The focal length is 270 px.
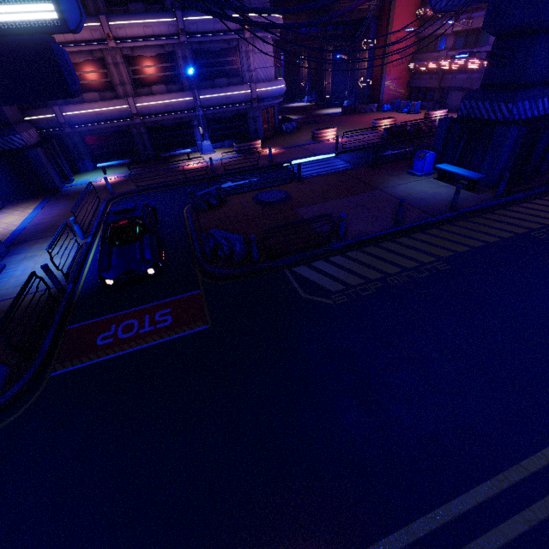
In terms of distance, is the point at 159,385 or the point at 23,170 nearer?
the point at 159,385

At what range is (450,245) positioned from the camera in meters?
10.3

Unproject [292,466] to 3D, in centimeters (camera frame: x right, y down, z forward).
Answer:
(34, 355, 509)

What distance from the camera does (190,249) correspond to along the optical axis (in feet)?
38.5

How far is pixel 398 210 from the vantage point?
11250mm

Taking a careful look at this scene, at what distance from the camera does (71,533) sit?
458 cm

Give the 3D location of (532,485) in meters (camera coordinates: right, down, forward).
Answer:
(4.31, 3.52, 4.59)

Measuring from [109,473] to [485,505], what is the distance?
6605 mm

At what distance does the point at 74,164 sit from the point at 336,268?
81.4 feet

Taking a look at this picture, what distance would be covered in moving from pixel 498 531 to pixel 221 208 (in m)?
14.2

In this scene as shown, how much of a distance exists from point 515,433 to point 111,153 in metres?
29.2

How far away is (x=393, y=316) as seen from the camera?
7773mm

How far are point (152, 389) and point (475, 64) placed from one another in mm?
37281

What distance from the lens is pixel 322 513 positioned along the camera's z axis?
4523mm

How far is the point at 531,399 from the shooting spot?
18.6ft

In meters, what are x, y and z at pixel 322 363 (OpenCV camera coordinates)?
(1.20, 2.19, 6.77)

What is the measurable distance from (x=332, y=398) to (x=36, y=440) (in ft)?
21.0

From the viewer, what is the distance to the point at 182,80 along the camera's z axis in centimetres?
2200

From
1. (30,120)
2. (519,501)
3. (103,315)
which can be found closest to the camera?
(519,501)

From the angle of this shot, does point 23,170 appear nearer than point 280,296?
No

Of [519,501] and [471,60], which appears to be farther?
[471,60]

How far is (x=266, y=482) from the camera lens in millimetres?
4926

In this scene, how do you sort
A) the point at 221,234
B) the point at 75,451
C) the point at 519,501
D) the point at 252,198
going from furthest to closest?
1. the point at 252,198
2. the point at 221,234
3. the point at 75,451
4. the point at 519,501
